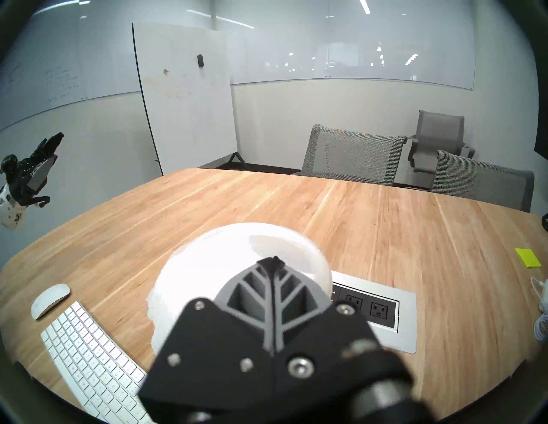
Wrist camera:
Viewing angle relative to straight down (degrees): 60
